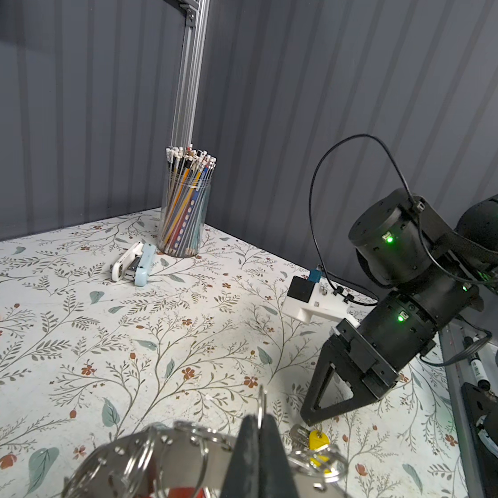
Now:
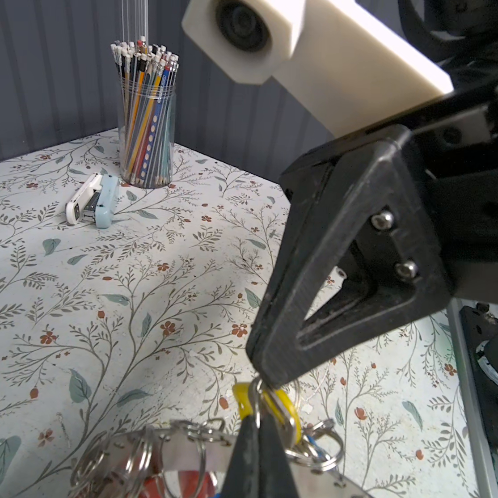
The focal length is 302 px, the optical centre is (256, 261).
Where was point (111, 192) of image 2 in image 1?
[149, 258]
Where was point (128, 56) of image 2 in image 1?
[178, 157]
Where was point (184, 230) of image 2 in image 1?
[207, 293]
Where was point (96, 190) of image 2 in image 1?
[137, 255]
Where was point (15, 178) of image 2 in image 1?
[72, 241]
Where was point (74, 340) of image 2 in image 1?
[109, 375]
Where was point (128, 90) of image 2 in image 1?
[175, 180]
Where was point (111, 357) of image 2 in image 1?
[139, 392]
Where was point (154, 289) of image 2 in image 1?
[179, 340]
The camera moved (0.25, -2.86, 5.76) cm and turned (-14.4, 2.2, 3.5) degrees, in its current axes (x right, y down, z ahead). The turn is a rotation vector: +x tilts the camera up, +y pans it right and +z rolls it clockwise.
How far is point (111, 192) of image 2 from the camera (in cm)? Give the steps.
Match in image 1: (149, 258)
Lens distortion: small
Corrected for the turn = (149, 258) rotated by (14.4, -2.2, -3.5) degrees = (130, 187)
Disparity in x = 130 - 111 = 19 px
Pixels from centre = 130 - 256 = -126 px
Depth = (focal length * move right - pixels from centre * move ahead) / disparity = (302 * 0.25 - (-126) * 5.76) / 19 = (75.5 - (-725.76)) / 19 = 801.26 / 19 = 42.2 cm
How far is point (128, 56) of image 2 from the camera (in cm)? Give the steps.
Match in image 1: (178, 157)
Lens distortion: small, but non-square pixels can throw off triangulation
Depth ~ 39.7 cm
